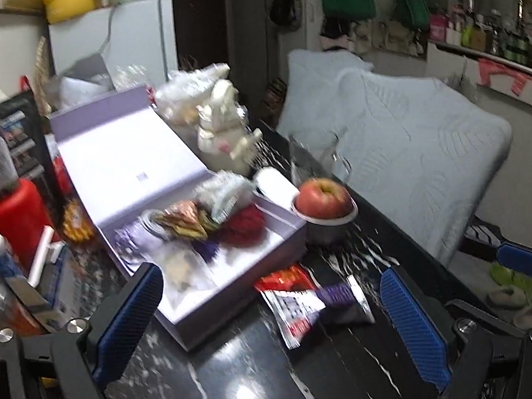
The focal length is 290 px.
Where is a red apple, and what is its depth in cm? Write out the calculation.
Position in the image: (323, 199)
Opposite edges: (296, 197), (351, 200)
Apparent size = √((351 - 296)² + (200 - 197)²) = 55 px
Real size ≈ 7.8 cm
Depth = focal length · real size / apparent size = 290 · 7.8 / 55 = 41.1 cm
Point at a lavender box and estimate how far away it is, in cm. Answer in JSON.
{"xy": [126, 163], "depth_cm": 45.8}
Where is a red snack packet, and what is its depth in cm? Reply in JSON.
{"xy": [294, 278], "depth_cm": 32.3}
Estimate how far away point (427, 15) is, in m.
1.92
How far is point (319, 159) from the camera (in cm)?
46.4
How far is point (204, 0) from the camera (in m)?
3.19
